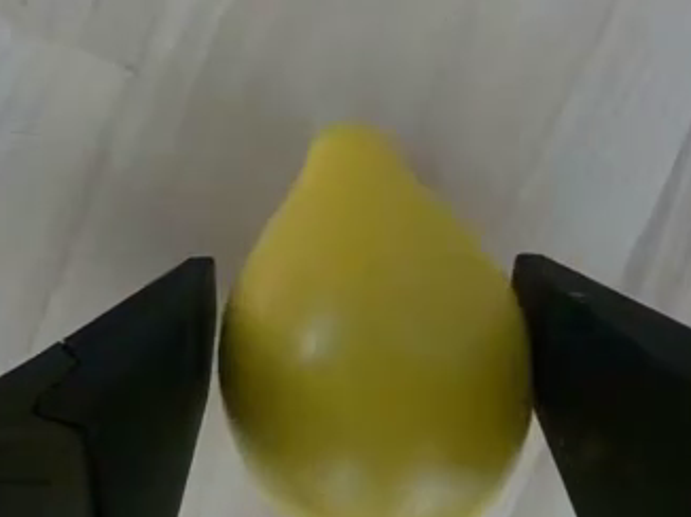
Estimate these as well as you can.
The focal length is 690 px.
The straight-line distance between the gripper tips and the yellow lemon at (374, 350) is 1.1 inches.
